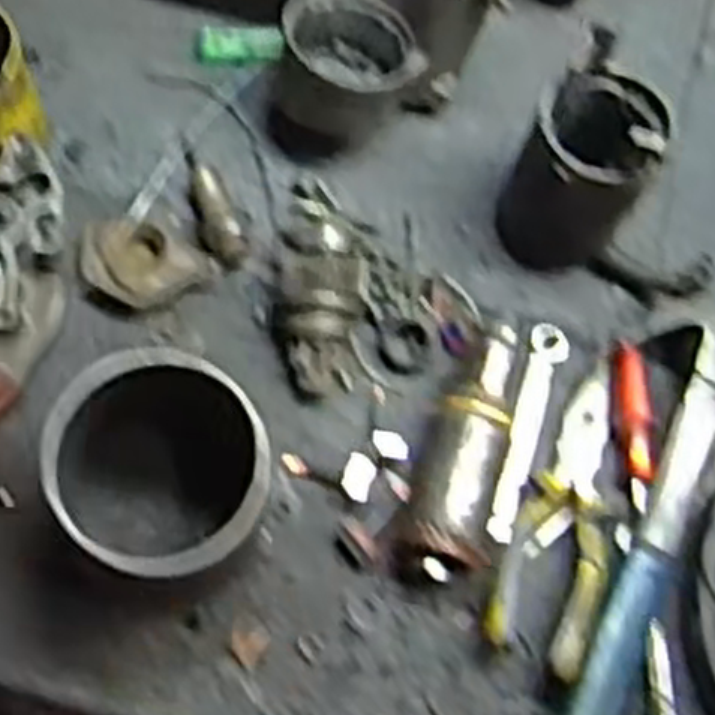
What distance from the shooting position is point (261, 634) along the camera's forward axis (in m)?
0.660

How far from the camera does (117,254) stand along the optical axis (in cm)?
70.2

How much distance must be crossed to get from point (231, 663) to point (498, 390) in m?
0.212

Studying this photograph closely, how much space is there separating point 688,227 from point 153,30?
1.221ft

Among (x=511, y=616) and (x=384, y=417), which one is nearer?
(x=511, y=616)

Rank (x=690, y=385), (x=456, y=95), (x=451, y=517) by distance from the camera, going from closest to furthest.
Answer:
(x=451, y=517) < (x=690, y=385) < (x=456, y=95)

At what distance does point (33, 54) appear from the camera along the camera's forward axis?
75.5cm

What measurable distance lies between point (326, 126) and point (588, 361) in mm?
218

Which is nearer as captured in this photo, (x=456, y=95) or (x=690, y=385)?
(x=690, y=385)

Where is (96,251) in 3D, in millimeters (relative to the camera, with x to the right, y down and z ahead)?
(-156, -64, 701)

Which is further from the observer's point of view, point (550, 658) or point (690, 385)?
point (690, 385)

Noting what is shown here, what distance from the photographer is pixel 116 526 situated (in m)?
0.663

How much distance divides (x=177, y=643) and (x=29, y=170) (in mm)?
281

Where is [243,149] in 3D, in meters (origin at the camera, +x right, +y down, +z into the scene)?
(-0.073, -0.133, 0.755)

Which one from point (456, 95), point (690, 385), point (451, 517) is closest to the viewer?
point (451, 517)

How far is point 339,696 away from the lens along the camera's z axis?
65.0 centimetres

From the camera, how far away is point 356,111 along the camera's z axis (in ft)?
2.446

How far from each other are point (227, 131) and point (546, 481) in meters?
0.295

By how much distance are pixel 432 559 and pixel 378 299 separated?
164 millimetres

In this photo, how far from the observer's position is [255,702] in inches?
25.38

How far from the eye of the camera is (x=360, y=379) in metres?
0.719

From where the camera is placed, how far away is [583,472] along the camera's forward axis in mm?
698

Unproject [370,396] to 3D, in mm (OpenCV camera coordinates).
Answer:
(7, 23, 718)
